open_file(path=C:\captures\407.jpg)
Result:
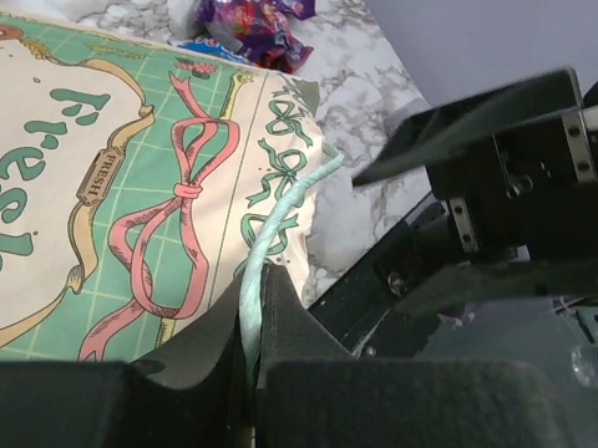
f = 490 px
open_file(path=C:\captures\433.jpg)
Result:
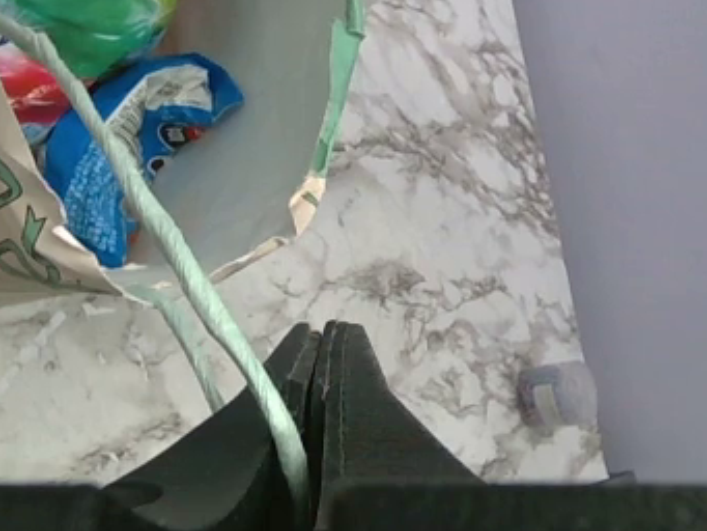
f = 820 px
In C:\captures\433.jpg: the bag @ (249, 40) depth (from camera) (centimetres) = 26.7
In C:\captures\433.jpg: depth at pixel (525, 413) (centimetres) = 76.5
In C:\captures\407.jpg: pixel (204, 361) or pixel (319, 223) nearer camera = pixel (204, 361)
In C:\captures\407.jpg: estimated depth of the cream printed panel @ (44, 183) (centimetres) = 16.3
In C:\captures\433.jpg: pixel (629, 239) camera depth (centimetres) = 91.1
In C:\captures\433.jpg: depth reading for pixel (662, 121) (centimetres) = 89.6
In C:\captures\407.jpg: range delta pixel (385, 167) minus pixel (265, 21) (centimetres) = -22.6
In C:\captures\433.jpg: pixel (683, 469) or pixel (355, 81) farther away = pixel (683, 469)
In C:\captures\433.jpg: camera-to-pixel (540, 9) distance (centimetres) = 100.1
